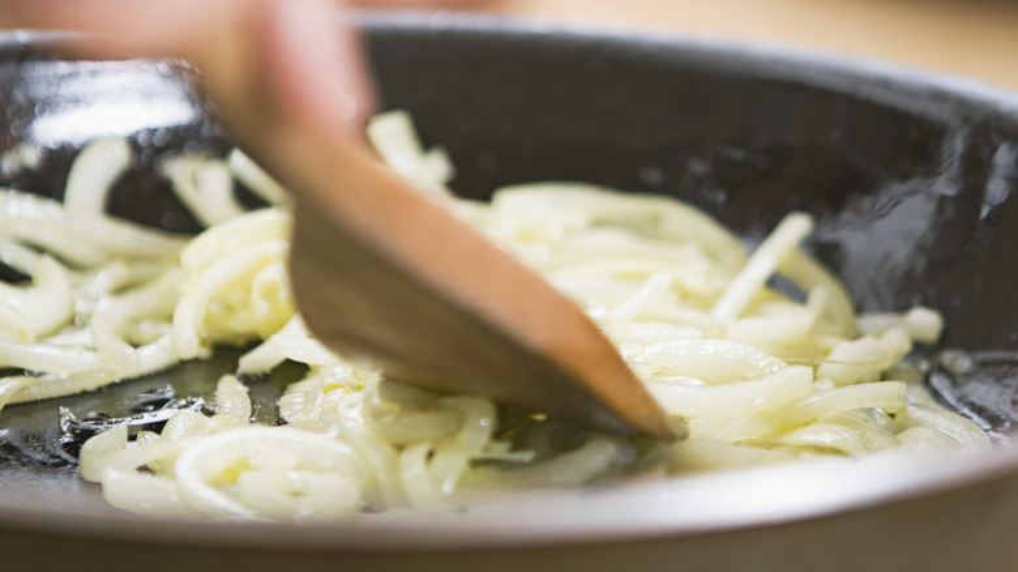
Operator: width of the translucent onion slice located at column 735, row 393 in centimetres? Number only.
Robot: 0.7
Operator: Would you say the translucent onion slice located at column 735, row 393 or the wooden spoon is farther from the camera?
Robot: translucent onion slice
